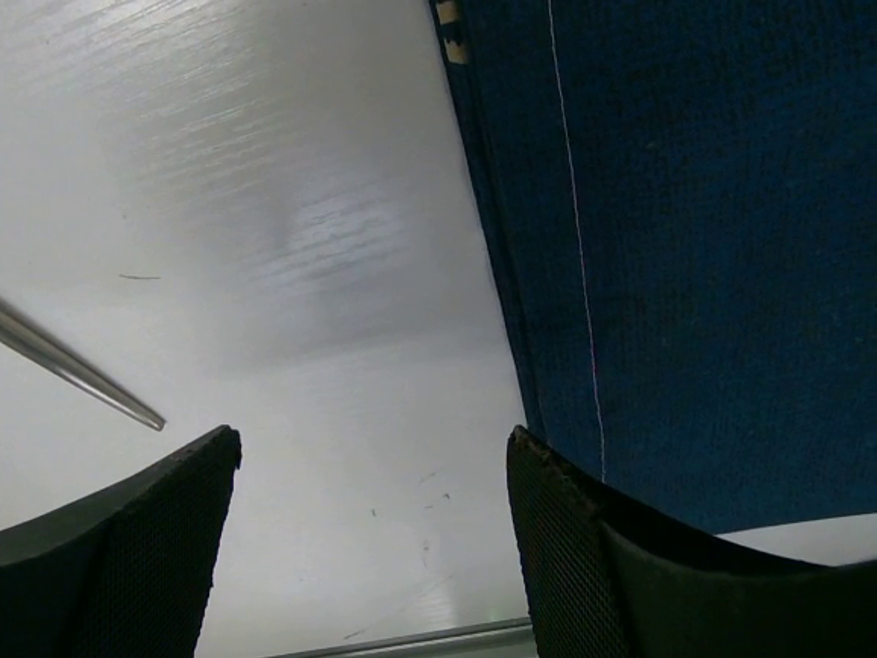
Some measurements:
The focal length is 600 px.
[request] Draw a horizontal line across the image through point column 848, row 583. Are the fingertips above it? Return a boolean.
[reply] true
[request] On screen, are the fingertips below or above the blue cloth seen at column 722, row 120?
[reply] below
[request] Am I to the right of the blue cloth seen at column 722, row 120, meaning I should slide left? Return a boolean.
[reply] false
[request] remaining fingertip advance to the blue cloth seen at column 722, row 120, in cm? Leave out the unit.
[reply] 5.6
